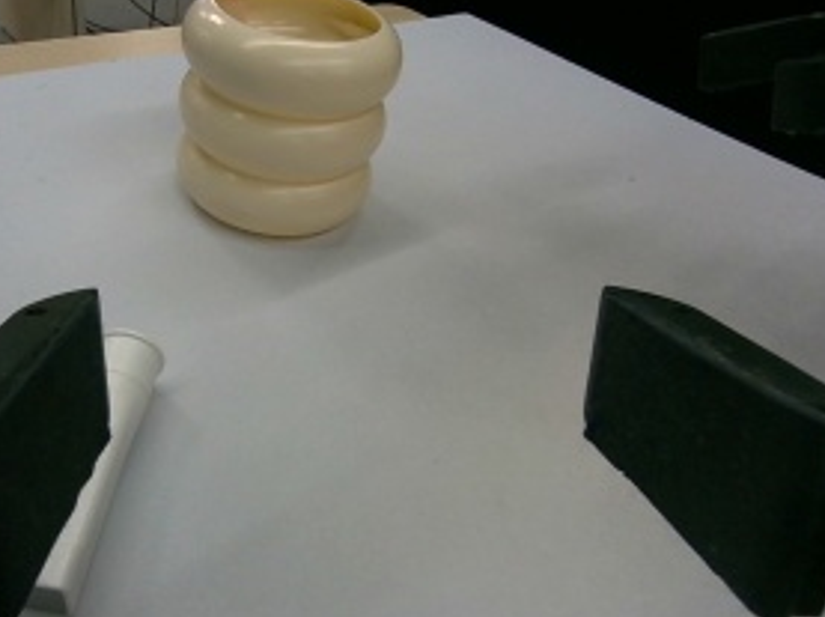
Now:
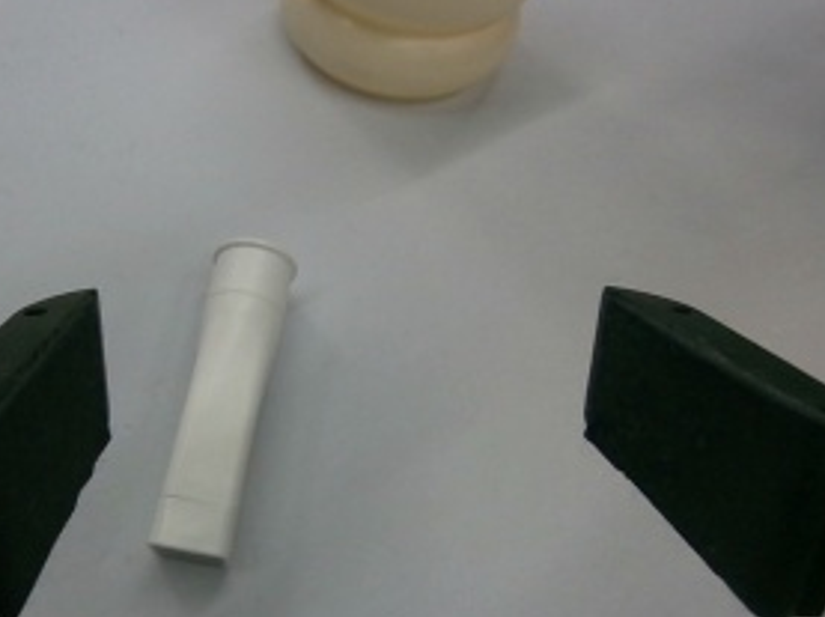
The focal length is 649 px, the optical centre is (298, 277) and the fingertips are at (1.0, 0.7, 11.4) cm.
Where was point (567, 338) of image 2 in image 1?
[409, 420]
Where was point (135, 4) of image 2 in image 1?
[56, 162]
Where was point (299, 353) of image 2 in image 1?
[163, 433]
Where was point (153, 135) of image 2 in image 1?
[57, 259]
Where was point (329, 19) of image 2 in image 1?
[215, 174]
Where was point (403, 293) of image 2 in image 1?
[264, 385]
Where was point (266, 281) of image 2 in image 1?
[136, 365]
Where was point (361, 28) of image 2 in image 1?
[242, 180]
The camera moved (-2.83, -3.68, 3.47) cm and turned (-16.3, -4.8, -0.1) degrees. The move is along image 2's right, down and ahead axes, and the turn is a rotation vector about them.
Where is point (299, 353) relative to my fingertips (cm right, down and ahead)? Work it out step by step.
Match in image 1: (163, 433)
Lens distortion: small
Without the rotation = (163, 433) rotated by (16.3, 4.8, 0.1) degrees = (222, 244)
Disparity in y = 244 − 353 = -109 px
Pixels from centre = 244 − 277 = -33 px
Depth = (focal length × move down − pixels from centre × move ahead) / disparity = (649 × (-3.68) − (-33) × 3.47) / (-109) = (-2388.32 − (-114.51)) / (-109) = -2273.81 / (-109) = 20.9 cm
Right of the camera = (x − centre x) × depth / focal length = (299 − 298) × 20.9 / 649 = 0.0 cm
Down from the camera = (y − centre y) × depth / focal length = (353 − 277) × 20.9 / 649 = 2.4 cm
From the fingertips = (right, down, depth) − fingertips = (0.0, 2.4, 20.9) − (1.0, 0.7, 11.4) = (-1.0, 1.7, 9.5) cm
Would closing now pinch that exact spot? no
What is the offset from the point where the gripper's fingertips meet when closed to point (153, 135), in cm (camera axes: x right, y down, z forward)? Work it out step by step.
Match in image 1: (57, 259)
Lens distortion: small
Without the rotation = (57, 259) rotated by (16.3, 4.8, 0.1) degrees = (107, 70)
Disparity in y = 70 − 135 = -65 px
Pixels from centre = 70 − 277 = -207 px
Depth = (focal length × move down − pixels from centre × move ahead) / disparity = (649 × (-3.68) − (-207) × 3.47) / (-65) = (-2388.32 − (-718.29)) / (-65) = -1670.03 / (-65) = 25.7 cm
Right of the camera = (x − centre x) × depth / focal length = (153 − 298) × 25.7 / 649 = -5.7 cm
Down from the camera = (y − centre y) × depth / focal length = (135 − 277) × 25.7 / 649 = -5.6 cm
From the fingertips = (right, down, depth) − fingertips = (-5.7, -5.6, 25.7) − (1.0, 0.7, 11.4) = (-6.7, -6.3, 14.3) cm
Would closing now pinch that exact spot? no
